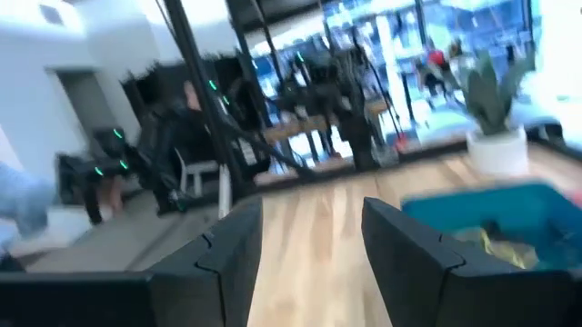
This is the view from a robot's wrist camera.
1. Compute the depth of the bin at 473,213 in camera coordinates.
~42 cm.
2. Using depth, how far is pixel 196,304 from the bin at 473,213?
~47 cm.
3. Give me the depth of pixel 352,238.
~51 cm.
